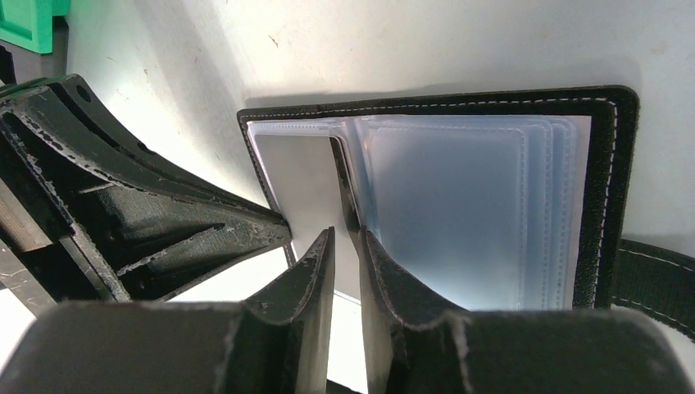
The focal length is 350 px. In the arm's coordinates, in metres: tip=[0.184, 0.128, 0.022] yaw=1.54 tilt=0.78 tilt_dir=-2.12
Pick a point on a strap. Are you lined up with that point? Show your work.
Strap: at (652, 287)
Going straight down, the gripper lands at: (352, 233)
Gap right in the picture ≈ 0.095 m
Gap up in the picture ≈ 0.026 m (measured in the arm's xy plane; from this camera angle, the point appears below the landing spot)
Picture right, in the arm's axes = (cos(yaw), sin(yaw)) = (cos(1.54), sin(1.54)) = (0.031, 1.000)
Picture up, in the arm's axes = (-sin(yaw), cos(yaw)) = (-1.000, 0.031)
Move = gap right · picture right + gap up · picture up = 0.095 · (0.031, 1.000) + 0.026 · (-1.000, 0.031) = (-0.023, 0.096) m
New position = tip + move = (0.184, 0.128) + (-0.023, 0.096) = (0.161, 0.224) m
Length of the move = √((-0.023)² + 0.096²) = 0.099 m
Lined up (within 0.02 m)? 0.099 ≥ 0.02, so no
